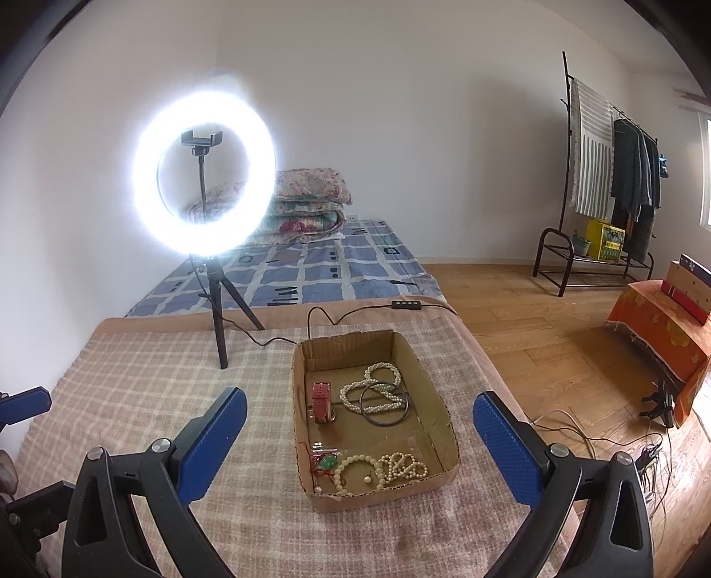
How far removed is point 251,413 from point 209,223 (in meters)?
0.32

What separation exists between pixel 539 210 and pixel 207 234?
215.3 centimetres

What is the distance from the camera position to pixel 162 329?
0.56 metres

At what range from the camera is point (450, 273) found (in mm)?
1691

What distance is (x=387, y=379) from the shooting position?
430 millimetres

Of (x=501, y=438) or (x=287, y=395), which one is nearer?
(x=501, y=438)

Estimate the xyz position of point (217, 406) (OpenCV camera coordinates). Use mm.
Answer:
(-55, 38, 93)

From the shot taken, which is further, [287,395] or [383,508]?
[287,395]

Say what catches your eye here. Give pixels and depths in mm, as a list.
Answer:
- box (444, 427): 298 mm

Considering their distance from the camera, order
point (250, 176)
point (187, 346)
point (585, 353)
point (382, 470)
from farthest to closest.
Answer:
point (585, 353) → point (187, 346) → point (250, 176) → point (382, 470)

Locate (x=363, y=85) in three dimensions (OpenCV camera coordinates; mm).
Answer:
(35, -1325, 1224)

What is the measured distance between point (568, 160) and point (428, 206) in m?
1.03

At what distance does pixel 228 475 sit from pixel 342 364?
25.8 cm

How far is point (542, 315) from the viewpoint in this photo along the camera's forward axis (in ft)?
4.01

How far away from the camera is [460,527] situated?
0.22 meters

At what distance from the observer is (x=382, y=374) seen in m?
0.44

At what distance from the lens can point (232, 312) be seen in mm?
626

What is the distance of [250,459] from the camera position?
0.990 ft
